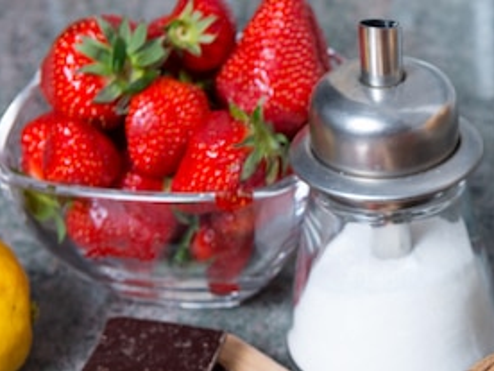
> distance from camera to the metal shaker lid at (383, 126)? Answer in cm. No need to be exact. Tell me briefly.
About 69 cm from the camera.
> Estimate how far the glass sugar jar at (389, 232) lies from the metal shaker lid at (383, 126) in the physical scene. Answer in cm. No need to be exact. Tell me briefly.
About 5 cm apart.
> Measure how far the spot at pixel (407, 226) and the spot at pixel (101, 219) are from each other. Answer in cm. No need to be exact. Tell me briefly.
Roughly 12 cm.
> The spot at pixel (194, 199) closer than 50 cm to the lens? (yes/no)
no
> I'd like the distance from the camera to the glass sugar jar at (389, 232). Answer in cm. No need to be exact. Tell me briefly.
It's 72 cm away.
